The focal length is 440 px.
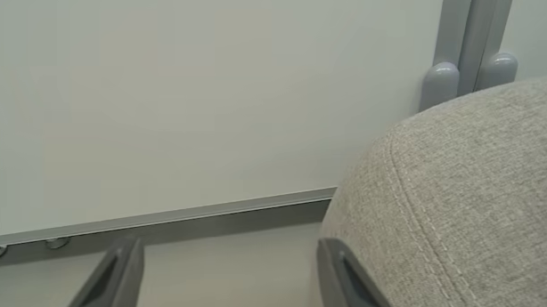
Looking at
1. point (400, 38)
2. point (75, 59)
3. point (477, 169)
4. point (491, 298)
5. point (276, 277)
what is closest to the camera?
point (491, 298)

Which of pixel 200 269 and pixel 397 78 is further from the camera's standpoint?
pixel 200 269

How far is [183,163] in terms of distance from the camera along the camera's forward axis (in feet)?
1.832

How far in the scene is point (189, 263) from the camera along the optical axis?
612mm

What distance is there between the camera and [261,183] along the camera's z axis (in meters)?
0.595

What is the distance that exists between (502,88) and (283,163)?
1.091 feet

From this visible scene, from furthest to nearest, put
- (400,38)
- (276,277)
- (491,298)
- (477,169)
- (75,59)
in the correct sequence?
(276,277) > (400,38) > (75,59) > (477,169) > (491,298)

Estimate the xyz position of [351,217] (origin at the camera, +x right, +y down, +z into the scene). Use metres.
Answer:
(0.044, 0.037, 0.252)

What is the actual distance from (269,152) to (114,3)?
25.0cm

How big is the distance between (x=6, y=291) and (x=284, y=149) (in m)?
0.464

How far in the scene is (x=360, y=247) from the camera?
0.759ft

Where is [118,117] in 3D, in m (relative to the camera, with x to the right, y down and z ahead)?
(-0.184, -0.044, 0.510)

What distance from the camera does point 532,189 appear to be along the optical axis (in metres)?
0.190

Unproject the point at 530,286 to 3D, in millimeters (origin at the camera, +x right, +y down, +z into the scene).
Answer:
(90, 47, 159)

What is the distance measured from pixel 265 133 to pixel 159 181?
155 mm

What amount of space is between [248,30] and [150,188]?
0.240 m

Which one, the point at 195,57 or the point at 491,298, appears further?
the point at 195,57

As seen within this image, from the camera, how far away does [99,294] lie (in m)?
0.083

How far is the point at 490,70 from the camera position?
54.5 centimetres

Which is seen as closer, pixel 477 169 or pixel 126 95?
pixel 477 169

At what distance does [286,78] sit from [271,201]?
18.0 centimetres

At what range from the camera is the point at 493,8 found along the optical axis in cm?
51.6

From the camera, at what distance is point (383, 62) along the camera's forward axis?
528 mm
